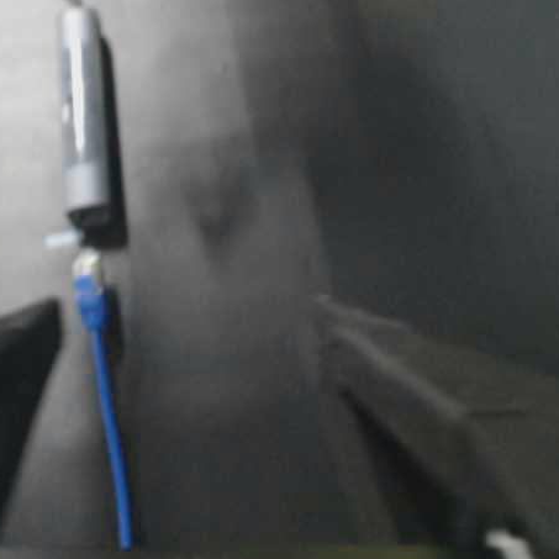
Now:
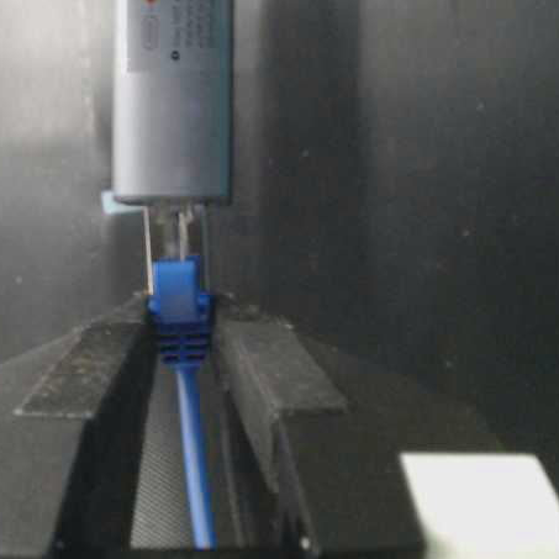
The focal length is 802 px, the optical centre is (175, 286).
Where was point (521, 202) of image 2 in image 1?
[273, 213]
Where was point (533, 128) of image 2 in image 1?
[277, 179]
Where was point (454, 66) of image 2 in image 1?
[234, 153]
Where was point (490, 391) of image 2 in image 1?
[261, 306]
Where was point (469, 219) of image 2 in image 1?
[245, 222]
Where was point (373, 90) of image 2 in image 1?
[191, 166]
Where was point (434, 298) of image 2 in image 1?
[228, 261]
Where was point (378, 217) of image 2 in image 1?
[195, 224]
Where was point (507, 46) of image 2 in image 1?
[261, 143]
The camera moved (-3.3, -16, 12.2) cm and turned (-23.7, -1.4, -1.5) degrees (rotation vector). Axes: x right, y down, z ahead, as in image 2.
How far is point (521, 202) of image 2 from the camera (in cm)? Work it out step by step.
Same point in image 1: (273, 213)
Lens distortion: small
Without the rotation = (273, 213) rotated by (23.7, 1.4, 1.5) degrees = (315, -154)
Shift in y = -154 - 202 = -356 px
Pixels from centre = -154 - 286 = -440 px
Depth = (focal length * move down - pixels from centre * move ahead) / shift = (802 * (-16) - (-440) * 12.2) / (-356) = (-12832 - (-5368)) / (-356) = -7464 / (-356) = 21.0 cm
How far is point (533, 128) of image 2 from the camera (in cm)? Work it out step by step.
Same point in image 1: (277, 179)
Lens distortion: small
Without the rotation = (277, 179) rotated by (23.7, 1.4, 1.5) degrees = (323, -199)
Shift in y = -199 - 128 = -327 px
Pixels from centre = -199 - 286 = -485 px
Depth = (focal length * move down - pixels from centre * move ahead) / shift = (802 * (-16) - (-485) * 12.2) / (-327) = (-12832 - (-5917)) / (-327) = -6915 / (-327) = 21.1 cm
